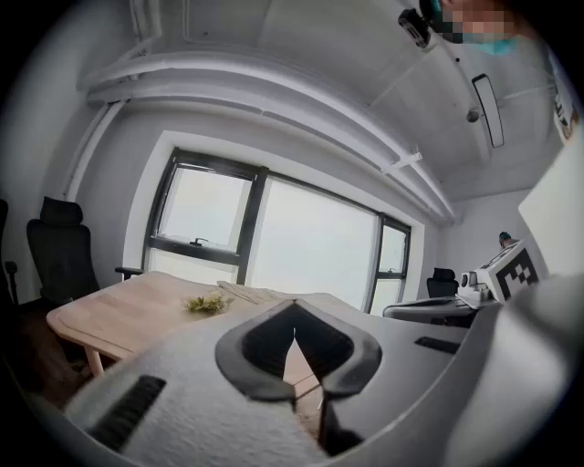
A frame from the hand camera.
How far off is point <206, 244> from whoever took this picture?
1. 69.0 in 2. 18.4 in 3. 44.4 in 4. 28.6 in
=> 3. 44.4 in
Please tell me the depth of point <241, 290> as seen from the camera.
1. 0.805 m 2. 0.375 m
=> 1. 0.805 m
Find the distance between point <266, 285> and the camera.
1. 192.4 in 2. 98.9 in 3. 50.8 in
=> 3. 50.8 in
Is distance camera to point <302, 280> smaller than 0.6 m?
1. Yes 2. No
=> 2. No
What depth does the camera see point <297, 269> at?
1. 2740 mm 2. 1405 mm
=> 2. 1405 mm
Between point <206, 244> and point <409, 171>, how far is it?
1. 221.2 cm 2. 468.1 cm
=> 1. 221.2 cm
